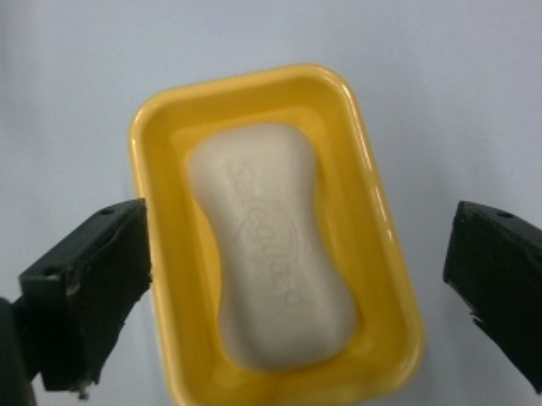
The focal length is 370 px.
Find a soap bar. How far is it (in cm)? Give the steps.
Pixel: (287, 312)
Edges: (248, 125), (296, 365)
Size in pixels = √((296 - 248)² + (365 - 125)²) = 245 px
True size ≈ 8.9 cm
Depth = focal length · true size / size in pixels = 370 · 8.9 / 245 = 13.4 cm
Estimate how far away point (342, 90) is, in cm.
14.7
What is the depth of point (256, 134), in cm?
13.9
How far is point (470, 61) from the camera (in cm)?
19.3
